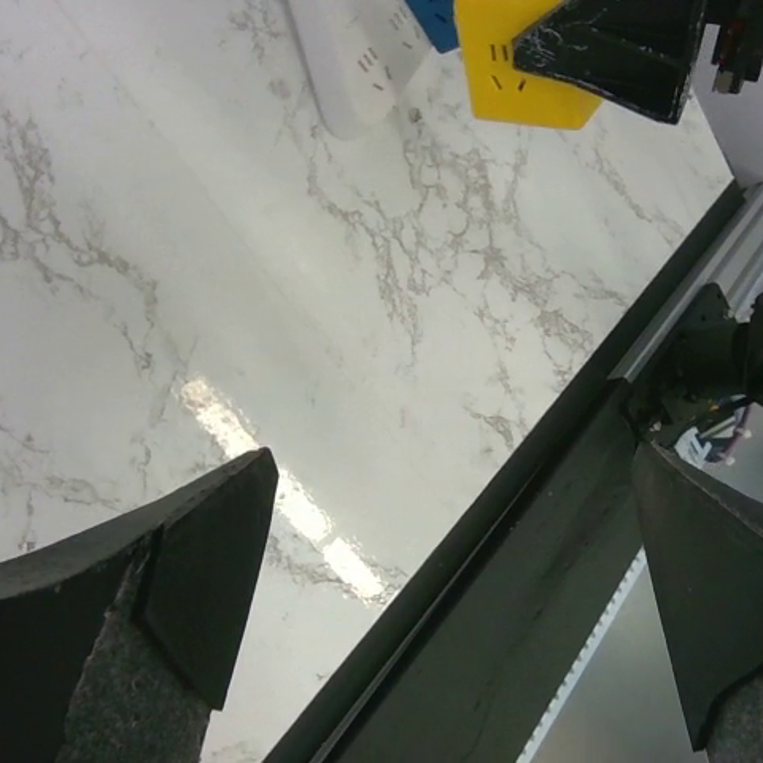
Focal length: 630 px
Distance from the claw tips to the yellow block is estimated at 21.1 centimeters.
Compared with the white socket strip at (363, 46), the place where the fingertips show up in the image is lower.
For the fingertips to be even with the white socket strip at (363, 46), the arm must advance 30.4 centimeters.
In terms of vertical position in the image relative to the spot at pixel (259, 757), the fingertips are further up.
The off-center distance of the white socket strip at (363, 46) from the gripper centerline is 5.4 centimeters to the left.
